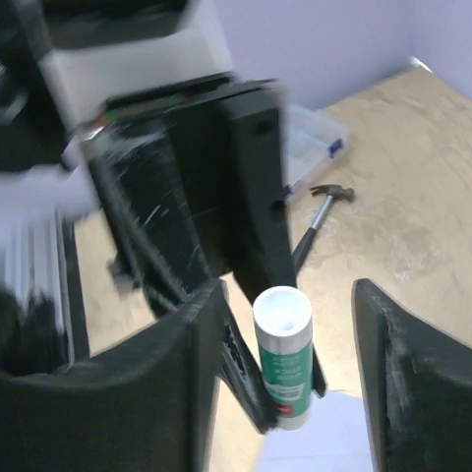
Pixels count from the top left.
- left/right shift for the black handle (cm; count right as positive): 1.4
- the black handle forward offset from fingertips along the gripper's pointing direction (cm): 32.1
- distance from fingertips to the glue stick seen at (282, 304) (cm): 0.5
